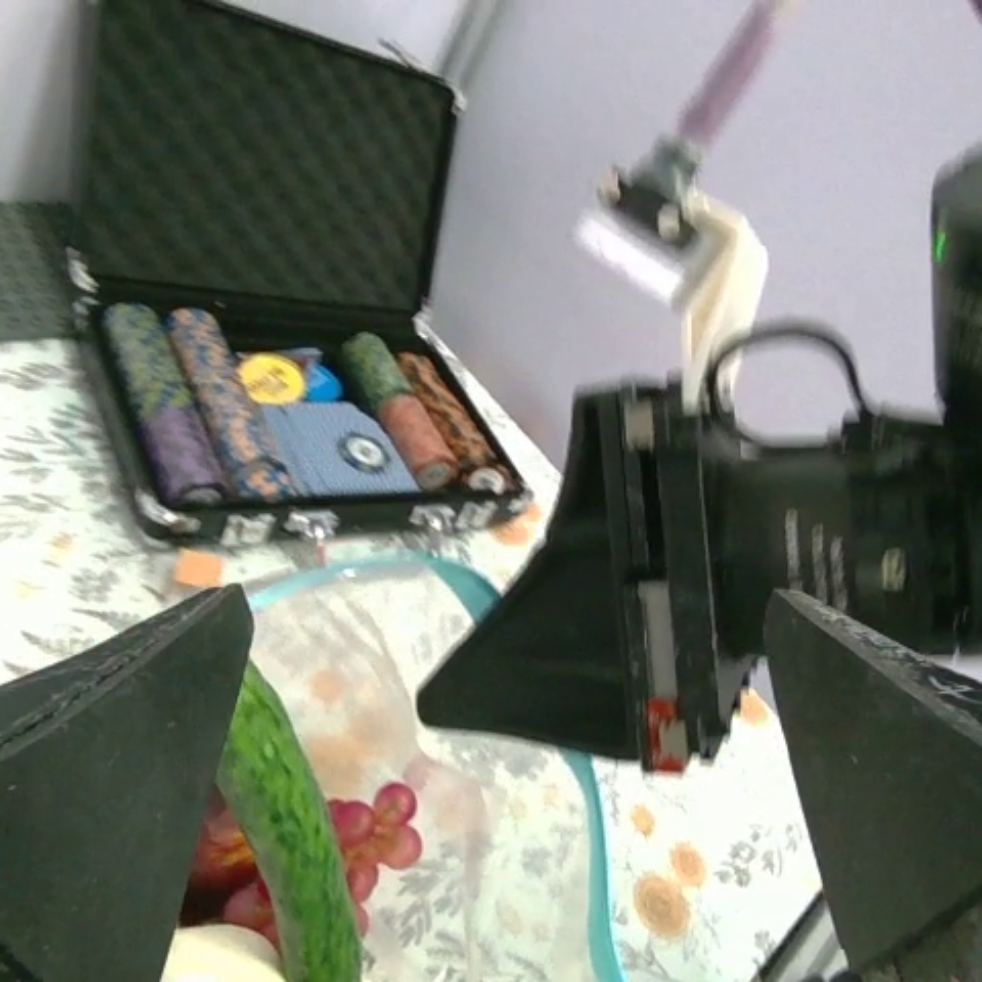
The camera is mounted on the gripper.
| the bag near (x=465, y=813) L-R distance from jaws (cm) | left: 2.7 |
| depth reading for the bag near (x=465, y=813) (cm) | 50.8 |
